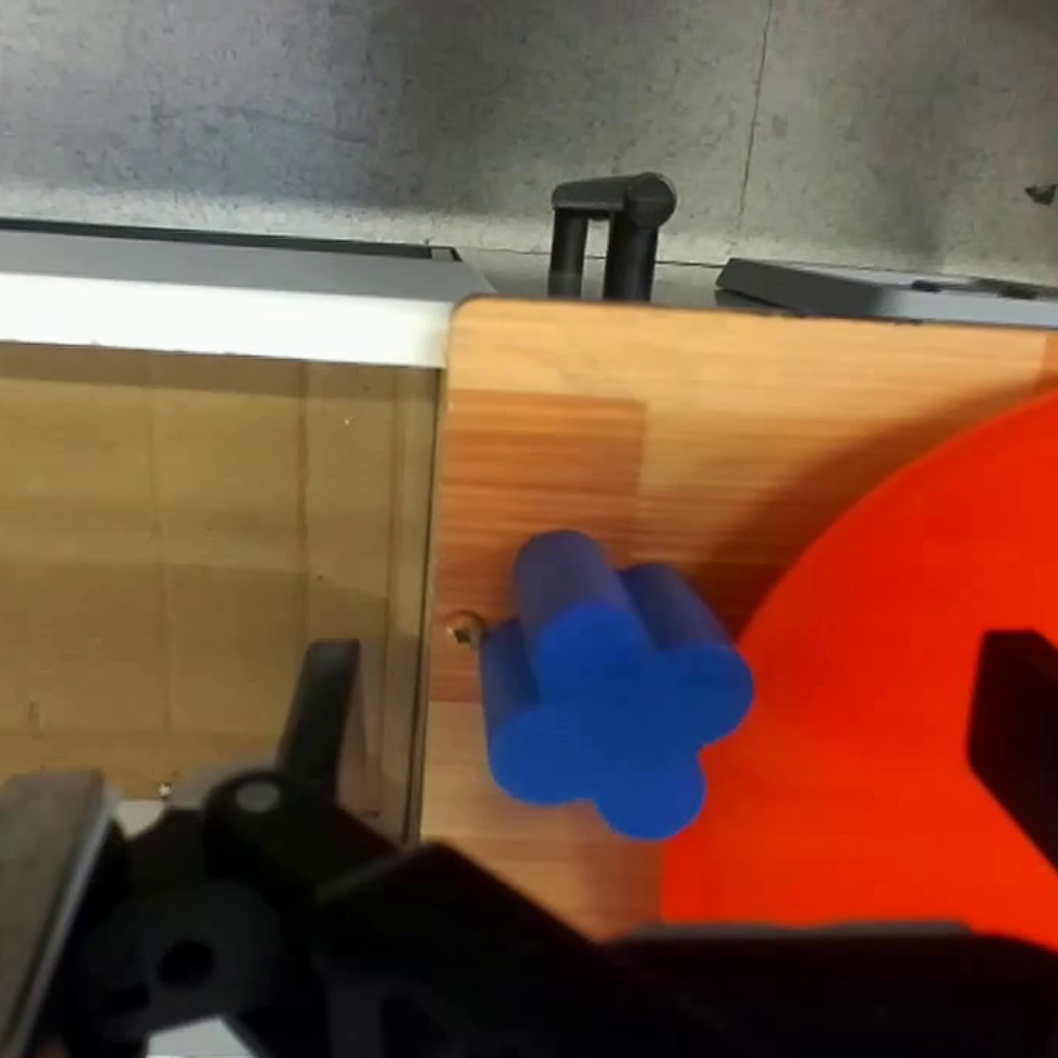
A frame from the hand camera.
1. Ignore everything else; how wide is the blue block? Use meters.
approximately 0.048 m
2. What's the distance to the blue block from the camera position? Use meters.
approximately 0.184 m
